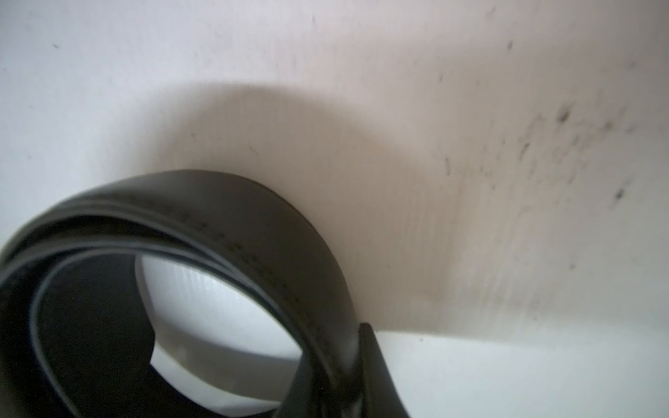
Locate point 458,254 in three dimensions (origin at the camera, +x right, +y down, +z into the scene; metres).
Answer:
(0.047, 0.017, 0.090)

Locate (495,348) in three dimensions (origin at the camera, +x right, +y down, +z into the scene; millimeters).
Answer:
(70, 58, 103)

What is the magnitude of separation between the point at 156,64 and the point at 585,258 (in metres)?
0.163

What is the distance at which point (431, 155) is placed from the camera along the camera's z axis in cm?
7.7

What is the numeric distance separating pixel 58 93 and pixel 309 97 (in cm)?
9.1

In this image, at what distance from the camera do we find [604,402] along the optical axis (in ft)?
0.347

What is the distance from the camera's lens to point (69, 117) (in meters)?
0.086

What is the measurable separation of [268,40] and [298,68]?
0.012 meters

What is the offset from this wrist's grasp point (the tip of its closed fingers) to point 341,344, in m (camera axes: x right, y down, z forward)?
(0.001, -0.012, -0.025)

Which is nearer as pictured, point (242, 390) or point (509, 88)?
point (509, 88)

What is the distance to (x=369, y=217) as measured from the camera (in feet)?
0.292

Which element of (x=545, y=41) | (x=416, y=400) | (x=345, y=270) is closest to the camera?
(x=545, y=41)

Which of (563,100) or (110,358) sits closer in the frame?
(563,100)

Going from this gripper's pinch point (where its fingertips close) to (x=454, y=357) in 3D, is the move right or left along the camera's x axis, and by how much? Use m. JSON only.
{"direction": "right", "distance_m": 0.054}

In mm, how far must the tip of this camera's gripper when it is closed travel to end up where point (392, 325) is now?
27

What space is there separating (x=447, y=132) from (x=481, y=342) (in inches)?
3.45

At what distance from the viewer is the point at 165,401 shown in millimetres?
131

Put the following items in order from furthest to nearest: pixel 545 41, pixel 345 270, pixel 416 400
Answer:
pixel 416 400
pixel 345 270
pixel 545 41

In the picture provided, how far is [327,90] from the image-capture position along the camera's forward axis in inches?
2.88

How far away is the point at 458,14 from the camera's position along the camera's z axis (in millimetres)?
64

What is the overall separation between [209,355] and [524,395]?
15.7 centimetres

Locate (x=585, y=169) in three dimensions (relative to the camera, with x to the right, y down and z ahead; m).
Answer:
(0.080, -0.011, 0.075)

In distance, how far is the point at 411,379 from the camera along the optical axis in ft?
0.378

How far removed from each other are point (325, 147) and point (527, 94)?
0.204ft

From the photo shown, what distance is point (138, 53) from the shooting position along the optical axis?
76mm

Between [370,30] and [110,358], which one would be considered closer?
[370,30]

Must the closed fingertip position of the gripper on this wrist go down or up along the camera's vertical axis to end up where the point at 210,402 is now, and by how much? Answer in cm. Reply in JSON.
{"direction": "down", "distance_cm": 5.6}
